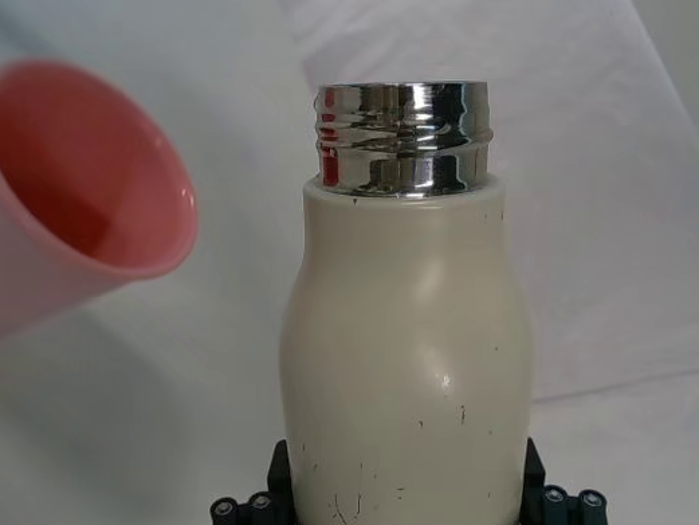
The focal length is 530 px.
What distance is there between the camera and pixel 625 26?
466mm

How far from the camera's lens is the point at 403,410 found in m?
0.116

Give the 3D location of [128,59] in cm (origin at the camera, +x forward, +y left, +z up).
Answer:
(32.0, 12.8, 11.8)

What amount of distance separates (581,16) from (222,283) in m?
0.417

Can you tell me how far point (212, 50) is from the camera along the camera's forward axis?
0.412 meters

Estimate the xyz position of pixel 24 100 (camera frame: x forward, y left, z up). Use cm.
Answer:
(15.3, 8.9, 4.5)

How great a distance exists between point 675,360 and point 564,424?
111 mm

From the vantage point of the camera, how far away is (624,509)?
441 mm

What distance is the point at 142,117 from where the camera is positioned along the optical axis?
0.583 ft

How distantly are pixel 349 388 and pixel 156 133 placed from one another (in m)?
0.115

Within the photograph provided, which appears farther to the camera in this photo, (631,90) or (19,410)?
(631,90)

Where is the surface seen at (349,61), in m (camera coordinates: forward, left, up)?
(0.600, -0.001, 0.225)

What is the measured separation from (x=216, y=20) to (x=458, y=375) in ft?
1.343

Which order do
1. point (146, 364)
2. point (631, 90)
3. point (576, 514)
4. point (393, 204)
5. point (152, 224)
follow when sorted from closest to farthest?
point (393, 204), point (576, 514), point (152, 224), point (146, 364), point (631, 90)

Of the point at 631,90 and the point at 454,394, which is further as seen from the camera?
the point at 631,90

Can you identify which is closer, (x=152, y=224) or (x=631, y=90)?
(x=152, y=224)

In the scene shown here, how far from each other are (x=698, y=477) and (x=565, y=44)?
403 mm

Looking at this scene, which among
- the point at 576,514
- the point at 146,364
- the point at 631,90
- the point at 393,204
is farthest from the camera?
the point at 631,90

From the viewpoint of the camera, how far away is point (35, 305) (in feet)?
0.528

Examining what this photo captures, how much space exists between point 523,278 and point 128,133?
15.70 inches

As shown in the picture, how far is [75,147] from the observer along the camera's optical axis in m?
0.179

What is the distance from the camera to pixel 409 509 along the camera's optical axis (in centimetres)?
12.3

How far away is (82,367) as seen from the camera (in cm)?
21.5
